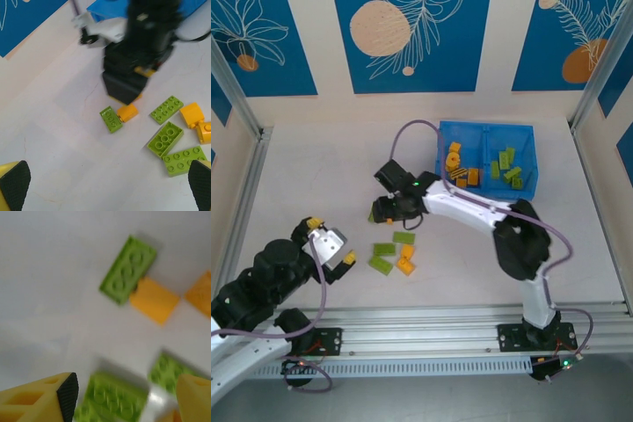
how far forward must the claw go to be level with the blurred green brick at (111, 397)
(in cm)
Close to 5.6 cm.
Relative to my gripper, is the blurred green brick at (111, 397) on the left or the right?
My answer: left.
